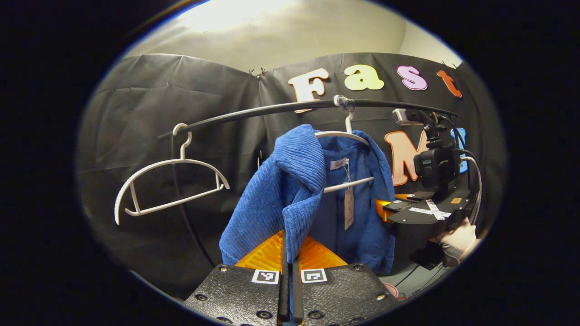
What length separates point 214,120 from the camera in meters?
0.24

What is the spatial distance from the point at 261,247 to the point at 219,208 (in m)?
0.59

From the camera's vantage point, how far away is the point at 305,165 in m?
0.12

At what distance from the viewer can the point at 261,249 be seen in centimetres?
9.6

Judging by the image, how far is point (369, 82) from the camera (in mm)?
607

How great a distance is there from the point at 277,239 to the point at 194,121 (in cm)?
67.3

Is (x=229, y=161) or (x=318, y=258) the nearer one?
(x=318, y=258)

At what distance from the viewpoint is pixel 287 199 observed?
13.9 cm

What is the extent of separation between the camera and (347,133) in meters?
0.22

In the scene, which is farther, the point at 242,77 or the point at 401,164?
the point at 242,77

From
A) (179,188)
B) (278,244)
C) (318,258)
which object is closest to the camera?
(318,258)

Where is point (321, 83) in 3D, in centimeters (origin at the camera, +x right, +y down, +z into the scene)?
(19.4, -58.4, 76.0)

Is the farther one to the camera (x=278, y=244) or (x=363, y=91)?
(x=363, y=91)

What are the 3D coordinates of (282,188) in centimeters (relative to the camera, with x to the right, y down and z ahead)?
(-0.7, 2.6, 14.1)

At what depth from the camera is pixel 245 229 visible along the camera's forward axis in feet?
0.39

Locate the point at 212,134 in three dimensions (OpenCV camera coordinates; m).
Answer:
(-0.383, -0.175, 0.627)

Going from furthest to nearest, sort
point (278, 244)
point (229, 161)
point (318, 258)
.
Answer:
point (229, 161), point (278, 244), point (318, 258)

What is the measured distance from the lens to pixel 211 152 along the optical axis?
24.11 inches

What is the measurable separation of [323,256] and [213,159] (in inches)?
26.14

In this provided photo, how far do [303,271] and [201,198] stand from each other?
607mm

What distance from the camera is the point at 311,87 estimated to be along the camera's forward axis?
31.31 inches

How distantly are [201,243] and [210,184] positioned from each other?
365mm

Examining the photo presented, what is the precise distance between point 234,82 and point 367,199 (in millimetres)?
1077
